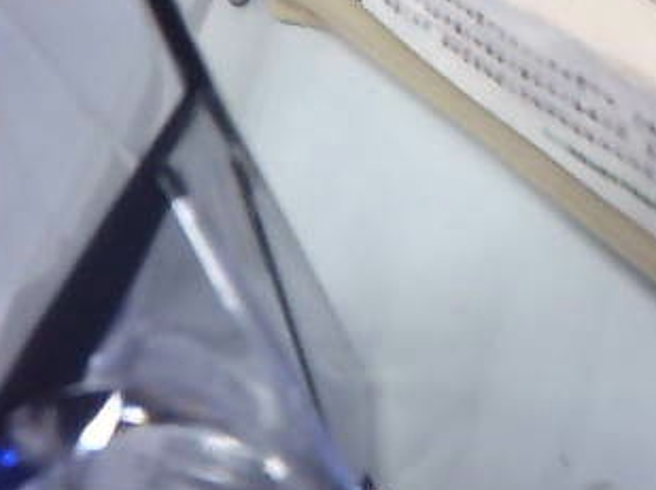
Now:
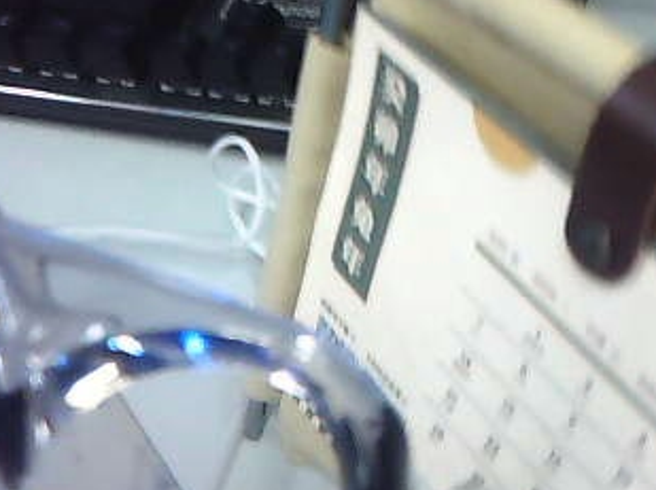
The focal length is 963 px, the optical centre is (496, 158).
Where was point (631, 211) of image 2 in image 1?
out of view
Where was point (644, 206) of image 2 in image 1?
out of view
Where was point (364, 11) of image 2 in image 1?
out of view
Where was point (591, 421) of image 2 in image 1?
out of view
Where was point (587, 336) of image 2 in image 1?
out of view
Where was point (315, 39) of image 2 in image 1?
out of view
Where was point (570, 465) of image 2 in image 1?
out of view
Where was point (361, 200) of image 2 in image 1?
out of view
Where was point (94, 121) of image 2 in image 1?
out of view
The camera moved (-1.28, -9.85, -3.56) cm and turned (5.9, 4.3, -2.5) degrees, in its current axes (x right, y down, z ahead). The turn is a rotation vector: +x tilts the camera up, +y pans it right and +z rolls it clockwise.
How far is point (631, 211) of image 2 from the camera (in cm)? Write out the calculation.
Match in image 1: out of view, so can't triangulate
Depth ~ 15.6 cm
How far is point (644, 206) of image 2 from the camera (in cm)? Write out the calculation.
Match in image 1: out of view, so can't triangulate
Depth ~ 15.4 cm
